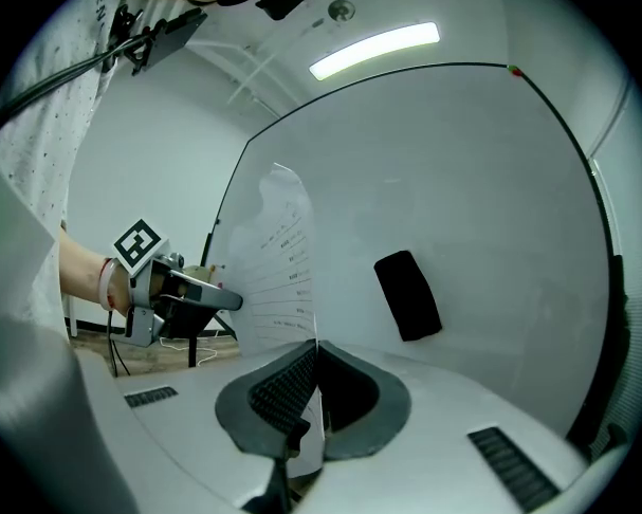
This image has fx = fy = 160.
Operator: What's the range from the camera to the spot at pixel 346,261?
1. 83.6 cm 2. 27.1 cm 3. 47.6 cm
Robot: 2. 27.1 cm
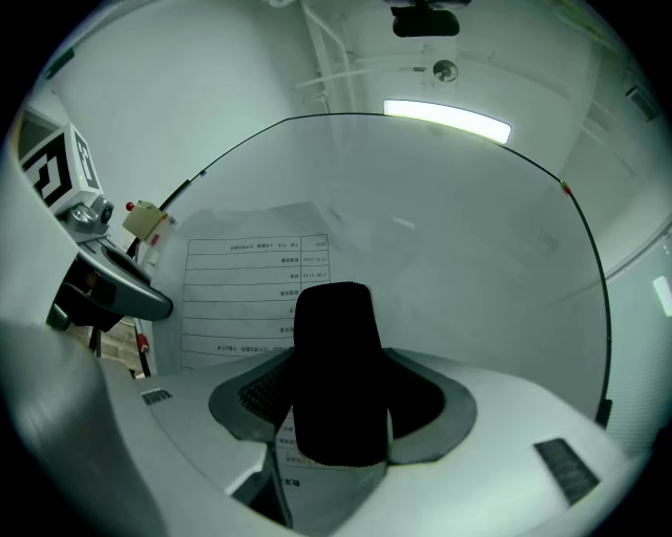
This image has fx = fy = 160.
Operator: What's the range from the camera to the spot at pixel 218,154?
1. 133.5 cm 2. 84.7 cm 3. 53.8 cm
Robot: 3. 53.8 cm
